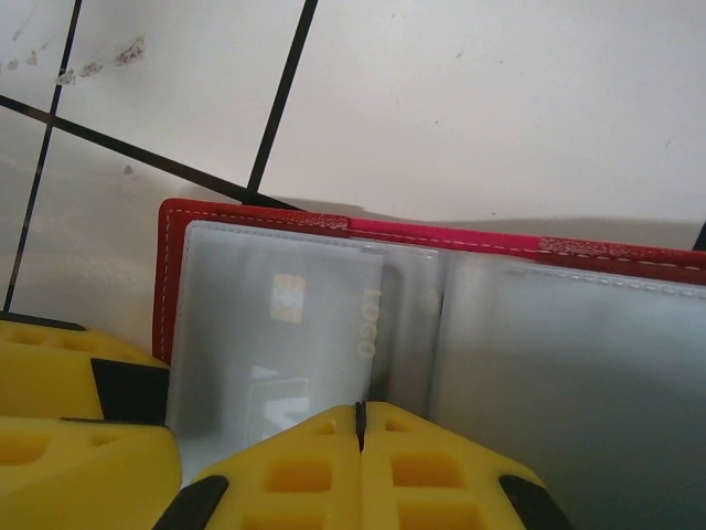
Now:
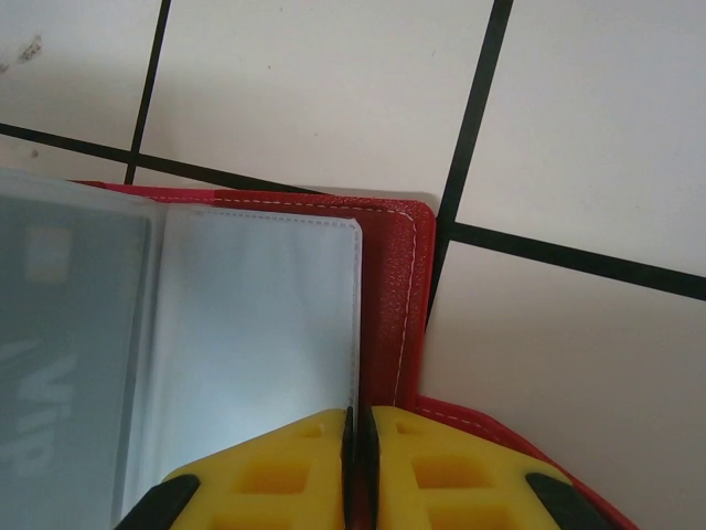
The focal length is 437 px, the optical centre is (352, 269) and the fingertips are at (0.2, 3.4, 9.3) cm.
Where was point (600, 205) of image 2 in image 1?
out of view
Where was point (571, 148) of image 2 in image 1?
out of view
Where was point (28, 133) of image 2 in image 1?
[118, 144]
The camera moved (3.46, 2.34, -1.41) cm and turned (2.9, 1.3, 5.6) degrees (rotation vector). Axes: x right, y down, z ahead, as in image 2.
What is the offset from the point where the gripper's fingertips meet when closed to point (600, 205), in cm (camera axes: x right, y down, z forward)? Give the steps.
In image 1: out of view, so can't triangulate
Depth ≈ 8.0 cm
Right of the camera = (x − centre x) × depth / focal length = (600 − 352) × 8.0 / 437 = 4.5 cm
Down from the camera = (y − centre y) × depth / focal length = (205 − 269) × 8.0 / 437 = -1.2 cm
Offset = (right, down, depth) − fingertips = (4.5, -1.2, 8.0) − (0.2, 3.4, 9.3) = (4.3, -4.6, -1.3) cm
If I closed now, would that point be between the fingertips? no
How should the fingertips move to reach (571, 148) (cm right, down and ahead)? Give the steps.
In image 1: out of view, so can't triangulate
Depth ≈ 8.3 cm
Right of the camera = (x − centre x) × depth / focal length = (571 − 352) × 8.3 / 437 = 4.2 cm
Down from the camera = (y − centre y) × depth / focal length = (148 − 269) × 8.3 / 437 = -2.3 cm
Offset = (right, down, depth) − fingertips = (4.2, -2.3, 8.3) − (0.2, 3.4, 9.3) = (4.0, -5.7, -1.0) cm
If I closed now, would that point be between the fingertips? no
